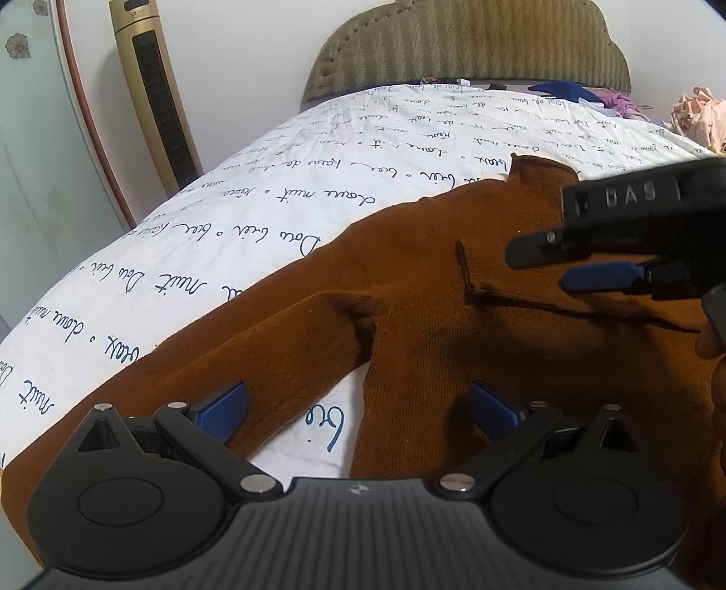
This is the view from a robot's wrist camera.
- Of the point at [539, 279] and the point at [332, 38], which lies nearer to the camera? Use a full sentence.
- Comparing the point at [539, 279] with the point at [332, 38], the nearer to the camera is the point at [539, 279].
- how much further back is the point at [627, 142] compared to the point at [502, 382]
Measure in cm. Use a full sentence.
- Seen from the camera, the point at [627, 142] lies further off than the point at [502, 382] by about 26.3 cm.
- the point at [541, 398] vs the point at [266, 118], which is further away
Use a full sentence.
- Of the pair the point at [541, 398] and the point at [266, 118], the one farther out is the point at [266, 118].
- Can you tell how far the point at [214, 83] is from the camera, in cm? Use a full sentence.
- Along the camera's viewing axis, the point at [214, 83] is 86.9 cm out.
